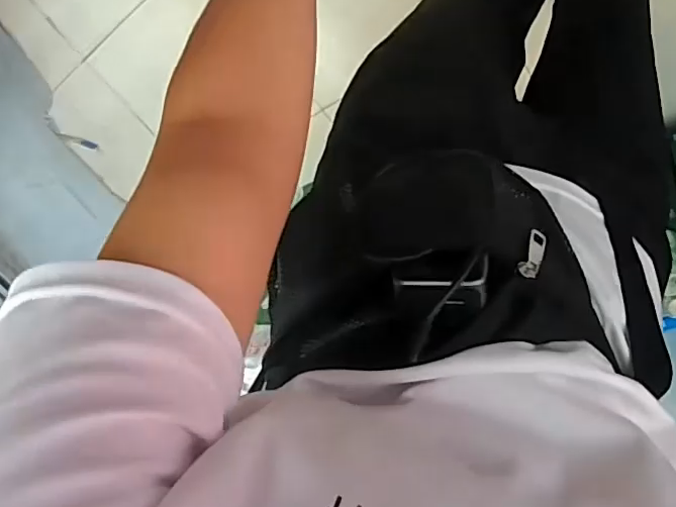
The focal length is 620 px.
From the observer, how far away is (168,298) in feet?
0.785

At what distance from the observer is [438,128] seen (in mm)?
491

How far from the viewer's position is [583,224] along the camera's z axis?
43.9cm

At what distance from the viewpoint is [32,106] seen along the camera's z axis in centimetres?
174.0

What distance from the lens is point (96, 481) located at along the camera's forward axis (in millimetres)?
175

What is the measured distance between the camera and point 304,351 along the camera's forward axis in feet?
1.393

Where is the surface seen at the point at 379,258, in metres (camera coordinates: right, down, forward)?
(0.024, 0.003, 0.357)

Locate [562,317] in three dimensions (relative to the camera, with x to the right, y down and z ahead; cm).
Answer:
(13.8, 3.9, 36.4)

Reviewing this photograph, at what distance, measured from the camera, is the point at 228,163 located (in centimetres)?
29.6

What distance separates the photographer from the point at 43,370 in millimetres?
192

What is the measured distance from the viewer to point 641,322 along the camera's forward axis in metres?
0.409
